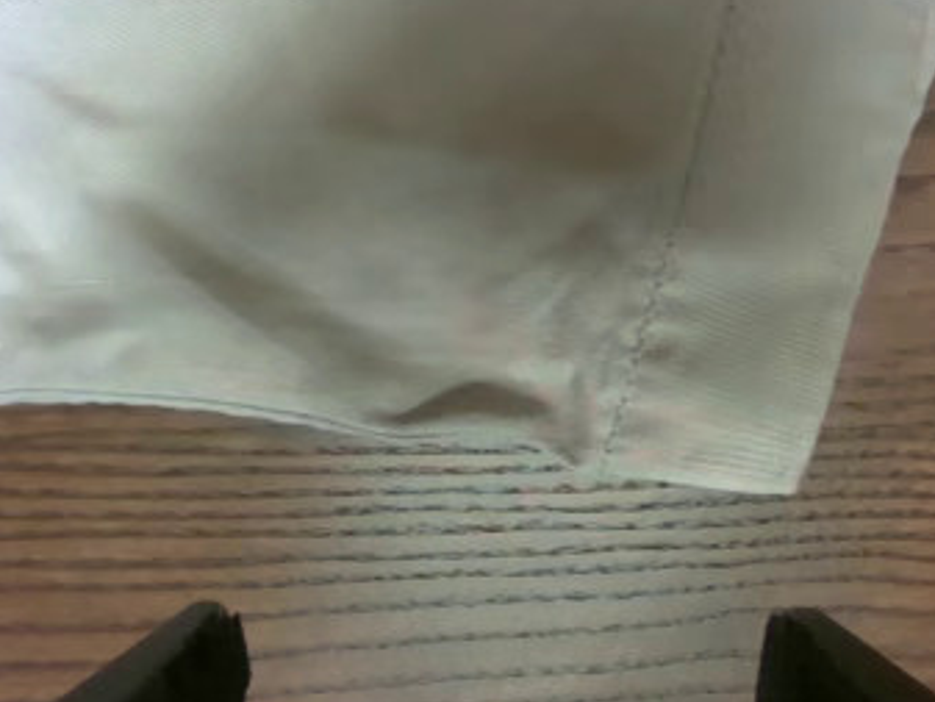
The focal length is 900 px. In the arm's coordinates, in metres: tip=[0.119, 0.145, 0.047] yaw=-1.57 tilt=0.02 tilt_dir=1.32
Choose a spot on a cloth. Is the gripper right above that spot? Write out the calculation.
Cloth: pixel (370, 131)
Going straight down, the gripper lands at: (506, 439)
Gap right in the picture ≈ -0.021 m
Gap up in the picture ≈ 0.042 m
Picture right, in the arm's axes = (cos(yaw), sin(yaw)) = (cos(-1.57), sin(-1.57)) = (0.001, -1.000)
Picture up, in the arm's axes = (-sin(yaw), cos(yaw)) = (1.000, 0.001)
Move = gap right × picture right + gap up × picture up = -0.021 × (0.001, -1.000) + 0.042 × (1.000, 0.001) = (0.042, 0.021) m
New position = tip + move = (0.119, 0.145) + (0.042, 0.021) = (0.161, 0.166) m
Length of the move = √(0.042² + 0.021²) = 0.047 m
Lined up (within 0.02 m)? 0.047 ≥ 0.02, so no
